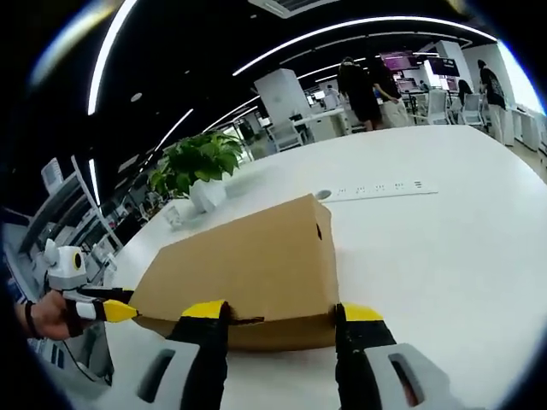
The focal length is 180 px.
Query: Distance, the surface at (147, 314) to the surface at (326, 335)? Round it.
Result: Roughly 19cm.
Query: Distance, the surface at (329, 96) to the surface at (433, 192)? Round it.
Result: Roughly 541cm.
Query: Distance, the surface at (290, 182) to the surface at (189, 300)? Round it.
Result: Roughly 47cm.
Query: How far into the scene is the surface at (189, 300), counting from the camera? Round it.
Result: Roughly 14cm.
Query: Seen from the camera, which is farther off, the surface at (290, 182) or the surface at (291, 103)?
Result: The surface at (291, 103).
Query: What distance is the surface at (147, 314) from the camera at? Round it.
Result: Roughly 14cm.
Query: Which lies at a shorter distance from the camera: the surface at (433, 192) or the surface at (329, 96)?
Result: The surface at (433, 192).
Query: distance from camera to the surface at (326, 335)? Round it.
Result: Roughly 11cm.
